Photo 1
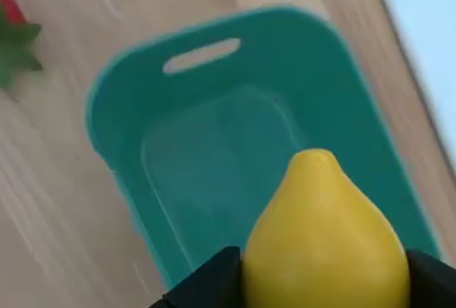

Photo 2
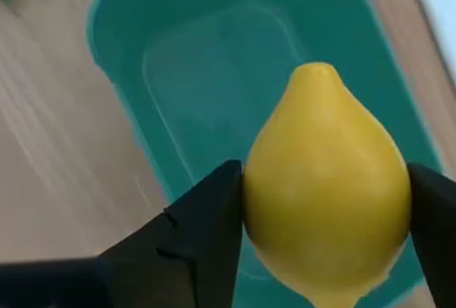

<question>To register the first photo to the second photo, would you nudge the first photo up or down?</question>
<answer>up</answer>
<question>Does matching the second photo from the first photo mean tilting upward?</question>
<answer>no</answer>
